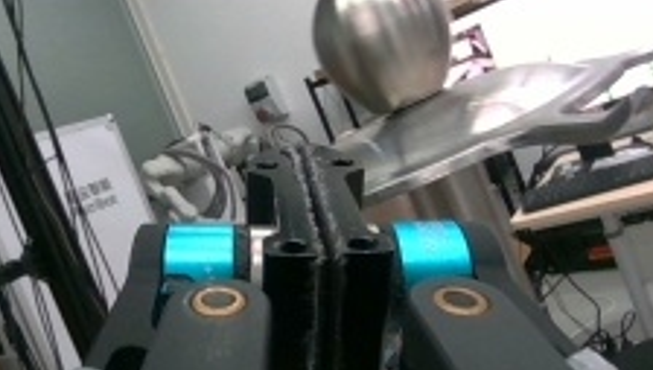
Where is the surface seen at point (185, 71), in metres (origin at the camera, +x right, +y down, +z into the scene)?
(-0.829, -0.664, 3.609)

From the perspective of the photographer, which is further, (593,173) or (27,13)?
(27,13)

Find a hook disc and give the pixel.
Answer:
(549, 103)

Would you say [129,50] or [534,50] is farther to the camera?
[129,50]

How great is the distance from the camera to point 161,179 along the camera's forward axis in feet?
9.316

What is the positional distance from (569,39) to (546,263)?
1402mm

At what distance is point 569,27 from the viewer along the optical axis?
156.7cm

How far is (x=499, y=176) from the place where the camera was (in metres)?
2.751

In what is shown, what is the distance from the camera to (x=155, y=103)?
11.910 feet

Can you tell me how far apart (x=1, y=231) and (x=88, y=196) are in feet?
1.979

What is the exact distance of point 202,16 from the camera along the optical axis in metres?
3.474

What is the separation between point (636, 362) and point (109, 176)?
185.9 centimetres

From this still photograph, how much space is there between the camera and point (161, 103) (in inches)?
144.51

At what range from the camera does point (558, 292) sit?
2.559 metres

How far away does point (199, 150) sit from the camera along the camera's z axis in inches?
117.91

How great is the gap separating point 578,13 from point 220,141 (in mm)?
1978

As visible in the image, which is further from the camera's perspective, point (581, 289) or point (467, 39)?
point (581, 289)

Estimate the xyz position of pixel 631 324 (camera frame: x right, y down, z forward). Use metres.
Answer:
(0.935, 0.436, 2.131)
